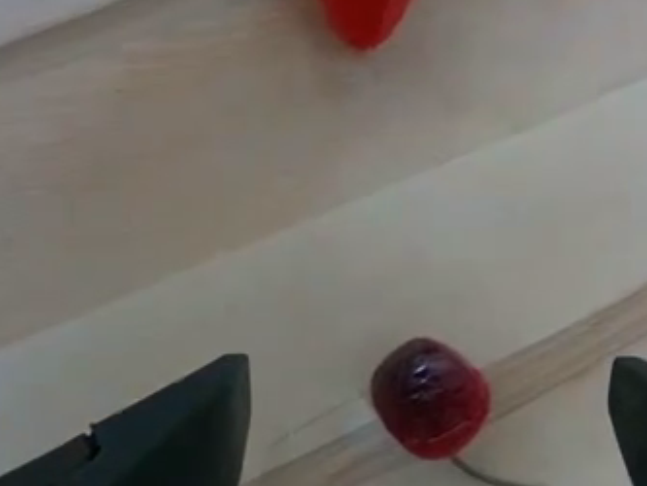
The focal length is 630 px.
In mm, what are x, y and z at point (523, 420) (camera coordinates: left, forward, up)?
(-45, 137, -40)

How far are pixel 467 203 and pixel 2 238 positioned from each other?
92mm

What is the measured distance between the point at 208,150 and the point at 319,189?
2.3cm

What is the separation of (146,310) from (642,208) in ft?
0.364

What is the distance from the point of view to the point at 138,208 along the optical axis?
0.411ft

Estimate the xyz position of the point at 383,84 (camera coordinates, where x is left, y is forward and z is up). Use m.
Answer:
(-0.013, 0.131, 0.033)

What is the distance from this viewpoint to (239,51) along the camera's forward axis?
0.418 feet

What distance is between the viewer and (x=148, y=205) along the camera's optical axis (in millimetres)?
125

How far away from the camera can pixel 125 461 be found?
0.068m

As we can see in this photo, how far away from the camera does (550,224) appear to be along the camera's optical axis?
13.7cm

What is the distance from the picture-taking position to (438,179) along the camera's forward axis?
0.437 feet

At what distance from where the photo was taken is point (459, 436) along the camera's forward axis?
0.382 feet

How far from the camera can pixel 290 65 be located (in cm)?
12.9

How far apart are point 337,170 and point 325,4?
0.031 meters

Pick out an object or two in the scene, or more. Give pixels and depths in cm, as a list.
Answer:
- dark red cherry (428, 399): 11.5 cm
